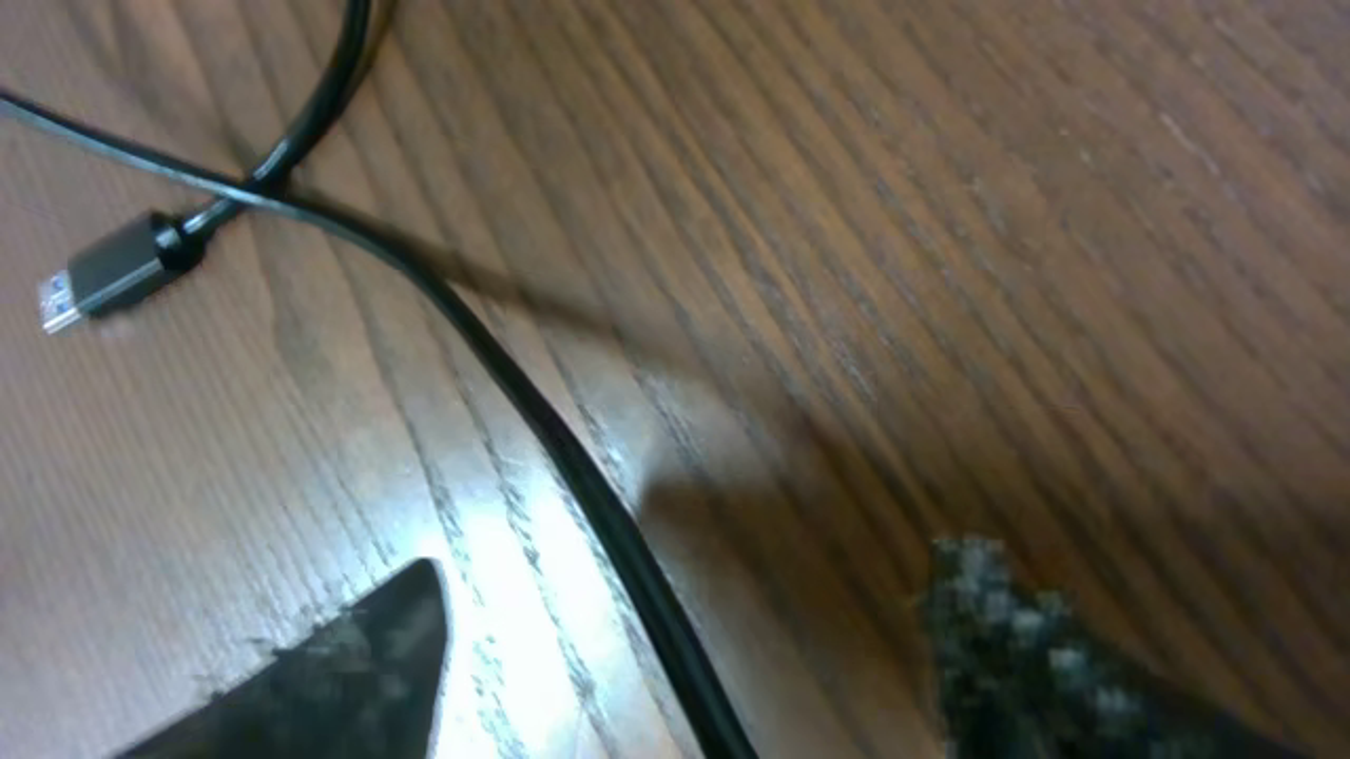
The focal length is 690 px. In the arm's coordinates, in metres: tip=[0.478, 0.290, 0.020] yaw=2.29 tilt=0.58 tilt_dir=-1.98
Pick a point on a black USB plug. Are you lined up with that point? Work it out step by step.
Black USB plug: at (142, 256)
Where the gripper would land: (708, 588)
Error right in the picture ~ -0.132 m
Error up in the picture ~ 0.066 m
Picture right, in the arm's axes = (cos(yaw), sin(yaw)) = (cos(2.29), sin(2.29)) = (-0.659, 0.752)
Picture up, in the arm's axes = (-sin(yaw), cos(yaw)) = (-0.752, -0.659)
Move = error right * picture right + error up * picture up = -0.132 * (-0.659, 0.752) + 0.066 * (-0.752, -0.659) = (0.037, -0.143) m
Target = tip + move = (0.478, 0.290) + (0.037, -0.143) = (0.515, 0.147) m
Length of the move = sqrt(0.037**2 + (-0.143)**2) = 0.148 m
Lined up (within 0.02 m)? 0.148 >= 0.02, so no
